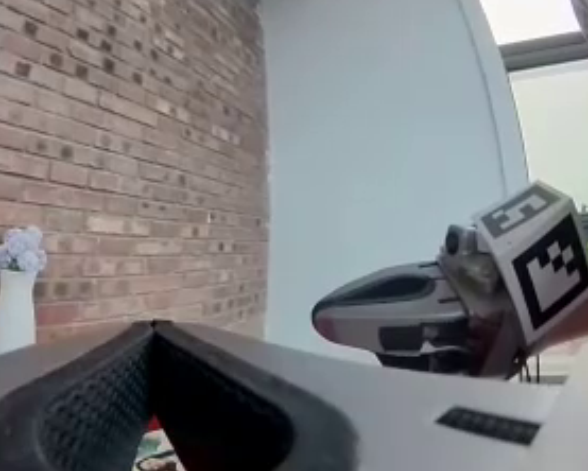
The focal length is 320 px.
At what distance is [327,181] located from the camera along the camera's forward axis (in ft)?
5.260

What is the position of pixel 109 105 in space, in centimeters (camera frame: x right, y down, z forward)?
(-48.7, -36.0, 72.8)

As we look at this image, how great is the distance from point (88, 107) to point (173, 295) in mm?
669

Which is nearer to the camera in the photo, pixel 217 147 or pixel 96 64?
pixel 96 64

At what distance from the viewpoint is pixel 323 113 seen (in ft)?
5.258

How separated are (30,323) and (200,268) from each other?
2.305 ft

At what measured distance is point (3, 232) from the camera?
19.02 inches

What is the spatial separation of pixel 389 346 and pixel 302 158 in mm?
1472

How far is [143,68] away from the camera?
0.839m

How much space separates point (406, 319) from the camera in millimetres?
231

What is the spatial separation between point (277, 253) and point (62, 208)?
1.161 m

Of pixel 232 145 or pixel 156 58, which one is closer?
pixel 156 58

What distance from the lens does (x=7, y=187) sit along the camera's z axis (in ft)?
1.582

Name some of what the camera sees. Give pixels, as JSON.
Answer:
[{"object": "picture book", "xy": [158, 469]}]

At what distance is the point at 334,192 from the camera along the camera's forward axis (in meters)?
1.595

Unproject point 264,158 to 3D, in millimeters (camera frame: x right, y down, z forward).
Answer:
(-137, -388, 1630)

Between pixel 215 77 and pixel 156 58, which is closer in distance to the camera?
pixel 156 58

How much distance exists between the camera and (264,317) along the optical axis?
5.462 ft
